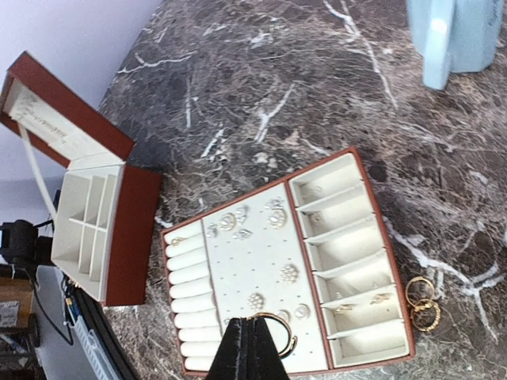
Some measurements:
Ignoring sideways offset, the blue mug is ahead of the fingertips along the approach axis by 95 mm.
Along where the gripper points, the separation between its tips and the jewelry box near (298, 249) is 94 mm.
In the photo, the blue mug is found to the right of the gripper.
To be aimed dead at the blue mug, I should move in my camera view up.
Seen from the wrist camera, the jewelry box near (298, 249) is offset from the fingertips by 38 mm right.
